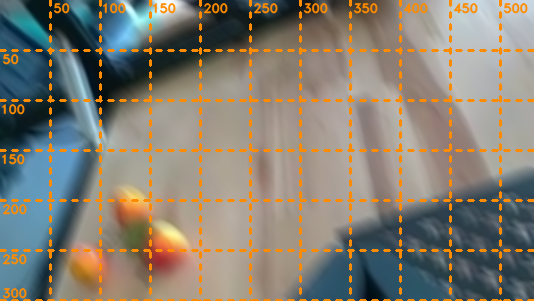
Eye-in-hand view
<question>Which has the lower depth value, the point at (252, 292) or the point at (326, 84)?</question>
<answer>point at (252, 292)</answer>
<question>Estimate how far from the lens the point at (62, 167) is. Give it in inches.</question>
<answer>105.5</answer>
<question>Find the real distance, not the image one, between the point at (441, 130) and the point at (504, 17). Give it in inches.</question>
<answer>6.1</answer>
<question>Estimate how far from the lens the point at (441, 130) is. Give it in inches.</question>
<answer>18.6</answer>
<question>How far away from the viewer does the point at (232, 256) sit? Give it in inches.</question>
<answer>18.8</answer>
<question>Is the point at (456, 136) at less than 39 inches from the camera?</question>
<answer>yes</answer>
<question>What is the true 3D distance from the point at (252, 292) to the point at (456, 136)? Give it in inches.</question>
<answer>7.9</answer>
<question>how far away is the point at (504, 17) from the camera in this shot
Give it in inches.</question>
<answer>21.5</answer>
